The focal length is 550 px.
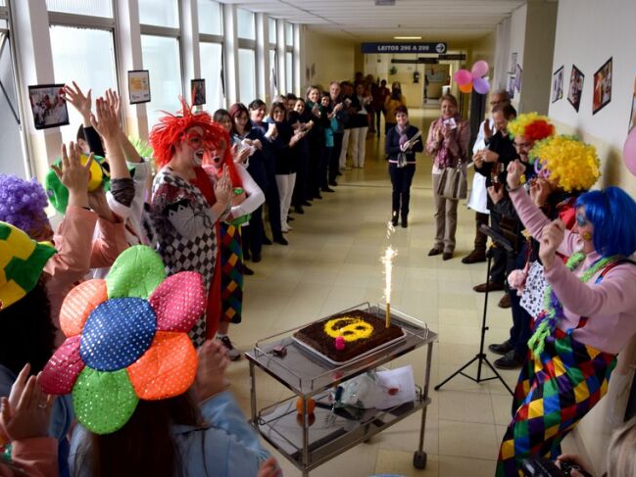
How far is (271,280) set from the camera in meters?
5.51

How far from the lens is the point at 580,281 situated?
203cm

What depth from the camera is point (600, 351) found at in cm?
220

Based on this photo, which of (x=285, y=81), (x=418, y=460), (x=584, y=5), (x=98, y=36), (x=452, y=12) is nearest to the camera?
(x=418, y=460)

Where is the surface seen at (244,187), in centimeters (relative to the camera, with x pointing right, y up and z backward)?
(-54, 38, -406)

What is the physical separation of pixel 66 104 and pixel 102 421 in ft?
12.2

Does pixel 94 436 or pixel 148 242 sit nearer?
pixel 94 436

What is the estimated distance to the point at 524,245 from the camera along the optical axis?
3.86 meters

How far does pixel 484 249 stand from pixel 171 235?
3.96 meters

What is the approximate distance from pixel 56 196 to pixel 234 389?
171 centimetres

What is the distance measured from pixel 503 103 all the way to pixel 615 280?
3.47 metres

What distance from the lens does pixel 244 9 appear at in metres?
8.80

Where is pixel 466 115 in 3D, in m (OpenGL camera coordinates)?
(4.90, 4.06, -18.00)

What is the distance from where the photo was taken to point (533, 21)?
6.91m

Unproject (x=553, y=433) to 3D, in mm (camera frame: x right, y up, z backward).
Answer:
(991, -822, -2299)

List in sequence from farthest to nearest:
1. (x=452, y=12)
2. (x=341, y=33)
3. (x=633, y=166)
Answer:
(x=341, y=33)
(x=452, y=12)
(x=633, y=166)

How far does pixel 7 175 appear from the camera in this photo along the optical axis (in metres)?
2.35

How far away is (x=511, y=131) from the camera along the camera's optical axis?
4071 millimetres

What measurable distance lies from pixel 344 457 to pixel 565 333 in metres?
1.39

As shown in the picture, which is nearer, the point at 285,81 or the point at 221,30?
the point at 221,30

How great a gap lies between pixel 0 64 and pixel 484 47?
12.9 meters

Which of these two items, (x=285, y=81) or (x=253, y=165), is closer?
(x=253, y=165)

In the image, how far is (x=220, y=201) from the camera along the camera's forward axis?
318cm
